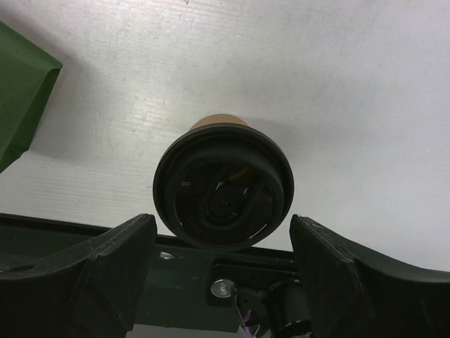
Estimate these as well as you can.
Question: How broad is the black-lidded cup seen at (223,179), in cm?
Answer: It measures about 8.1 cm.

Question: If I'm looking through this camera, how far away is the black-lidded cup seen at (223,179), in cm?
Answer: Maybe 15.6 cm.

